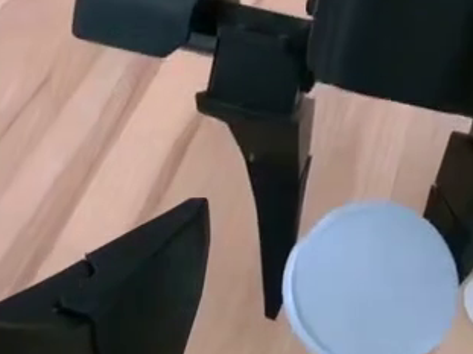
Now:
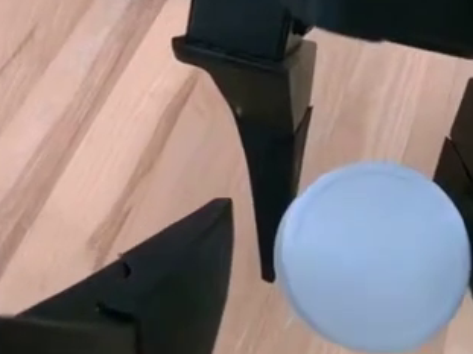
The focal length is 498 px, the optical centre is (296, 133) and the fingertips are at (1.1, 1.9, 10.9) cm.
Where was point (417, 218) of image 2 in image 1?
[410, 248]
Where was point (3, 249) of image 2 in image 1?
[21, 278]
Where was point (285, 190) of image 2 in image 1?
[290, 230]
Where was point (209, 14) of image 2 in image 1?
[228, 73]
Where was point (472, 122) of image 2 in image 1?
[454, 169]
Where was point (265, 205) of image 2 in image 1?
[271, 245]
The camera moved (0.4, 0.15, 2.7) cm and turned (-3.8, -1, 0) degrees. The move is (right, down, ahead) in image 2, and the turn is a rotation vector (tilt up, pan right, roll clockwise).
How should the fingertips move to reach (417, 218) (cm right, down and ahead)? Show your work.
In image 1: (410, 248)
Lens distortion: small
Corrected for the turn = (410, 248) rotated by (3.8, 1, 0) degrees = (418, 214)
Parallax in y = 214 - 218 = -4 px, too small to triangulate
Estimated depth: about 9.7 cm
Right of the camera = (x - centre x) * depth / focal length = (417 - 296) * 9.7 / 498 = 2.4 cm
Down from the camera = (y - centre y) * depth / focal length = (218 - 133) * 9.7 / 498 = 1.7 cm
Offset = (right, down, depth) - fingertips = (2.4, 1.7, 9.7) - (1.1, 1.9, 10.9) = (1.3, -0.2, -1.2) cm
Between the fingers? yes
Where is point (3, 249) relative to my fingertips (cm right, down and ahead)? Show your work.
In image 1: (21, 278)
Lens distortion: small
Corrected for the turn = (21, 278) rotated by (3.8, 1, 0) degrees = (37, 242)
Parallax in x = 37 - 3 = 34 px
Pixels from centre = 37 - 296 = -259 px
Depth = (focal length * move right - pixels from centre * move ahead) / parallax = (498 * 0.4 - (-259) * 2.7) / 34 = (199.2 - (-699.3)) / 34 = 898.5 / 34 = 26.4 cm
Right of the camera: about -15.7 cm
Down from the camera: about 6.2 cm
Offset = (right, down, depth) - fingertips = (-15.7, 6.2, 26.4) - (1.1, 1.9, 10.9) = (-16.8, 4.3, 15.5) cm
Between the fingers? no
